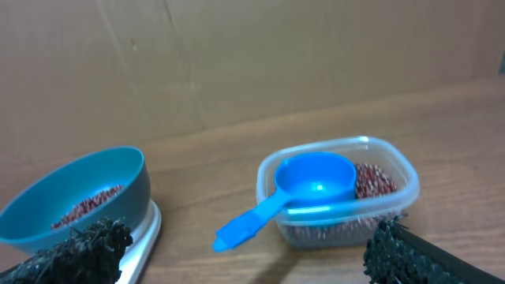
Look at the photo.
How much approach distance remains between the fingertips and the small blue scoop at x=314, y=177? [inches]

7.9 in

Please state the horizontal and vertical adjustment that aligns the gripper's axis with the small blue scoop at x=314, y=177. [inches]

Right: 3.1 in and down: 4.1 in

